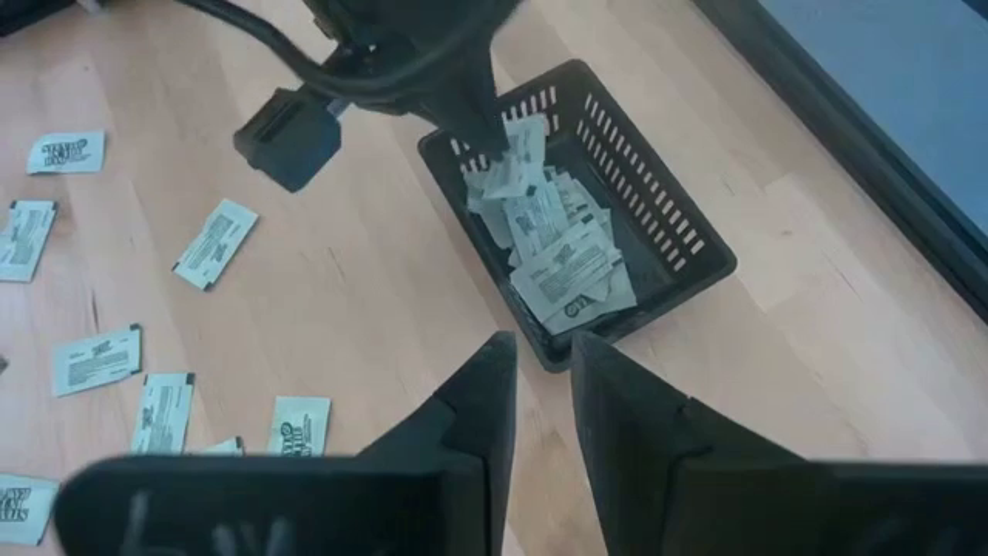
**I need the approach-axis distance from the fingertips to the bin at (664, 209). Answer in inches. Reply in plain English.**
The along-axis distance from the fingertips to the bin at (664, 209) works out to 7.3in.

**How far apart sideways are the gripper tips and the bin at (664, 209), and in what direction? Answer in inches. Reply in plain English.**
In the left-right direction, the bin at (664, 209) is displaced from the claw by 3.4in to the right.

